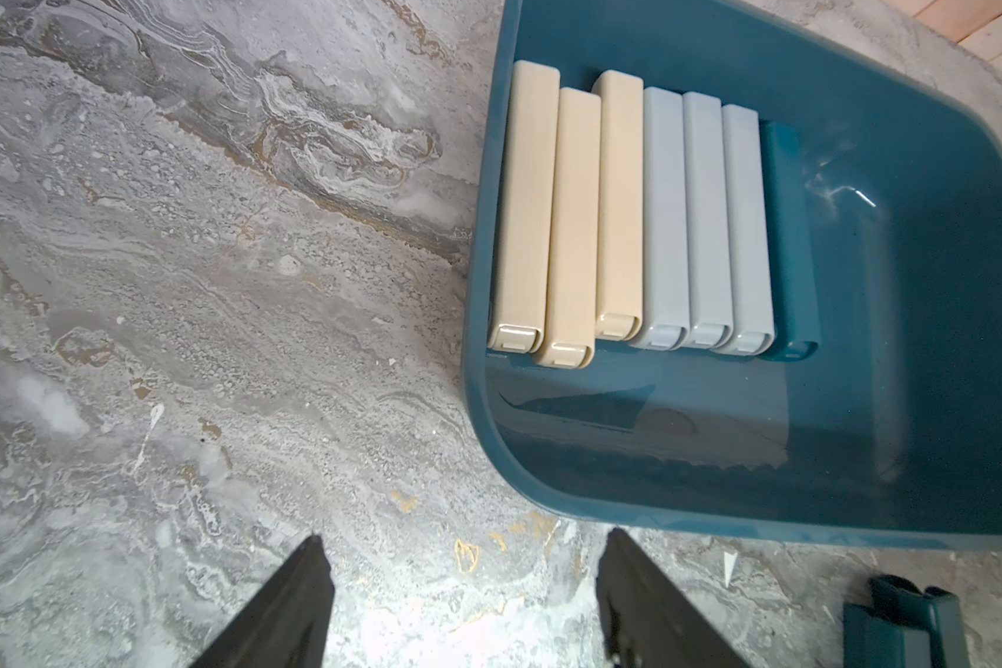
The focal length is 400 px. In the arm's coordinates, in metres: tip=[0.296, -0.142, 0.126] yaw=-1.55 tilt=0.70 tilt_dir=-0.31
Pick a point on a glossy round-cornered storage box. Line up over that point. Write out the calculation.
Glossy round-cornered storage box: pixel (888, 360)
Spot straight below the gripper: (410, 467)
Error right in the picture ~ 0.333 m
Error up in the picture ~ 0.057 m
Picture right, in the arm's axes = (cos(yaw), sin(yaw)) = (cos(-1.55), sin(-1.55)) = (0.021, -1.000)
Picture up, in the arm's axes = (-sin(yaw), cos(yaw)) = (1.000, 0.021)
Move = error right * picture right + error up * picture up = 0.333 * (0.021, -1.000) + 0.057 * (1.000, 0.021) = (0.064, -0.332) m
Target = tip + move = (0.296, -0.142) + (0.064, -0.332) = (0.360, -0.474) m
Distance to move = sqrt(0.064**2 + (-0.332)**2) = 0.338 m
Lined up already (within 0.02 m)? 0.338 >= 0.02, so no
